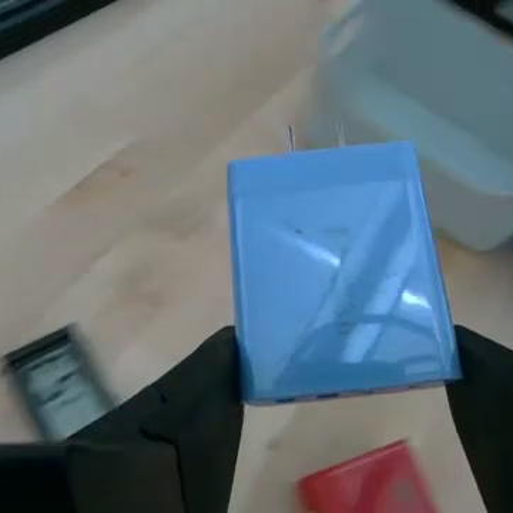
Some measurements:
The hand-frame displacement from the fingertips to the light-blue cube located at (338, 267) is 0.1in left, 0.8in up and 0.2in back.
